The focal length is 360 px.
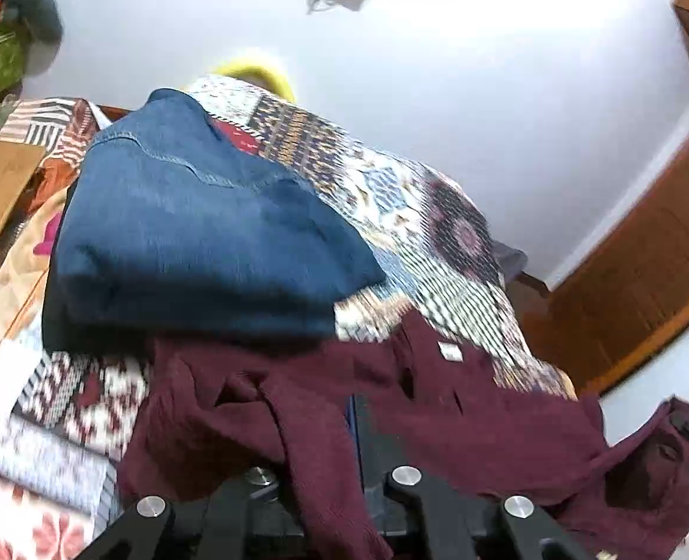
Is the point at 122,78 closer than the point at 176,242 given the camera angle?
No

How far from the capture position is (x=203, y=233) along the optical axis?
22.1cm

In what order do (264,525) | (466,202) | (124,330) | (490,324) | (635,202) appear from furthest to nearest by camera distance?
1. (635,202)
2. (466,202)
3. (490,324)
4. (124,330)
5. (264,525)

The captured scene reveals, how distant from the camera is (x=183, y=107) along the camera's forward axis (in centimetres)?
32.0

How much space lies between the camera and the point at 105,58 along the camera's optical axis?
98.9 centimetres

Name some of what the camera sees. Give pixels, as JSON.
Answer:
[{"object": "maroon button shirt", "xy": [482, 422]}]

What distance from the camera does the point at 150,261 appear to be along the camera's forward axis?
0.189 m

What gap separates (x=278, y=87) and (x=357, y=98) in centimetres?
31.8

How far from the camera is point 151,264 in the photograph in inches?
7.45

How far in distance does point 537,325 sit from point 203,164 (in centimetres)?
209.6

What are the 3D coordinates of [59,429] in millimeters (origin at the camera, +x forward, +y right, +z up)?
(181, -203, -101)

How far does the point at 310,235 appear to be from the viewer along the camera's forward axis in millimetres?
299

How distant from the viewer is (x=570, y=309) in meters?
2.002

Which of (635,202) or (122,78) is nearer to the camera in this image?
(122,78)

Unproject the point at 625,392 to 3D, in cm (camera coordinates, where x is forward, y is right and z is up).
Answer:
(105.4, 110.9, -40.7)

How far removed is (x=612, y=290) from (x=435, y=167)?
1.312 m

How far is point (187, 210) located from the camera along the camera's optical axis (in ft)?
0.744

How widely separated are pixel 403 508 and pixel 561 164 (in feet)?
6.655
